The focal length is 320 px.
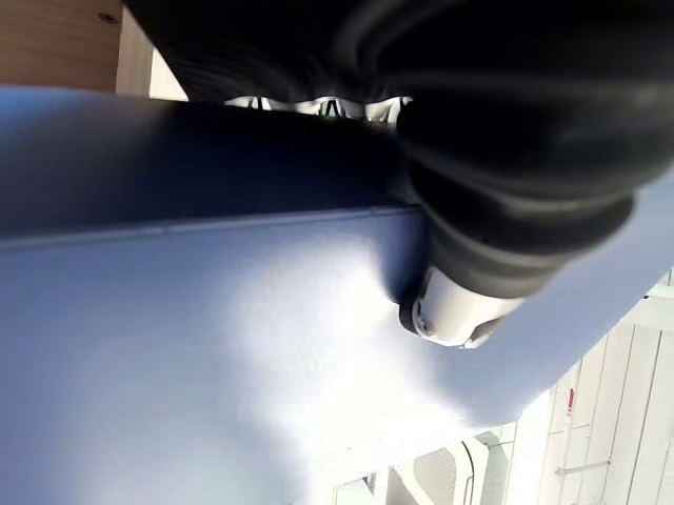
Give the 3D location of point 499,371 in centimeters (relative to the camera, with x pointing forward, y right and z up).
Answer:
(17.2, 8.2, -5.9)

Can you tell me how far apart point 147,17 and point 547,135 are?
75mm

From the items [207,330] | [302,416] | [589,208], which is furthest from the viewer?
[302,416]

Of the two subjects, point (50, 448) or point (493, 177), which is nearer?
point (493, 177)

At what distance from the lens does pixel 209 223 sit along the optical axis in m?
0.06

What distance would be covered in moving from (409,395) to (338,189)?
0.11 metres

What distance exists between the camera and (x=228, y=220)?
6.1cm

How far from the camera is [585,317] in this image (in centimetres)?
15.6

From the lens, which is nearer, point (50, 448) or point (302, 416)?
point (50, 448)

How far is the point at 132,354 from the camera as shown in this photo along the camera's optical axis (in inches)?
2.90

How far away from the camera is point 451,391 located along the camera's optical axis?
0.540 ft

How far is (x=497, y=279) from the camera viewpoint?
0.225 ft

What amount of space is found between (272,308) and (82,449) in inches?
2.69

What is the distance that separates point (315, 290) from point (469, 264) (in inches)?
1.42

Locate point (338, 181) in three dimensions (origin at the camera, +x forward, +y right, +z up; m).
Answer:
(0.075, -0.002, 0.019)

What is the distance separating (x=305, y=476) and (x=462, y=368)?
10.1cm

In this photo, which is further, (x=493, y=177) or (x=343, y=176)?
(x=343, y=176)

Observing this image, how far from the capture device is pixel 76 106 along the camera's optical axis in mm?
88

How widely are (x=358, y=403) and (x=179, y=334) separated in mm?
80

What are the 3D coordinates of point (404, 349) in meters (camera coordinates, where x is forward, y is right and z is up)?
(0.110, 0.020, -0.030)

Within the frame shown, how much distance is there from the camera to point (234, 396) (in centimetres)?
9.5

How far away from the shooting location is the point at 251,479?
14.2 centimetres

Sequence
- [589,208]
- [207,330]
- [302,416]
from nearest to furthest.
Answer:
[589,208], [207,330], [302,416]
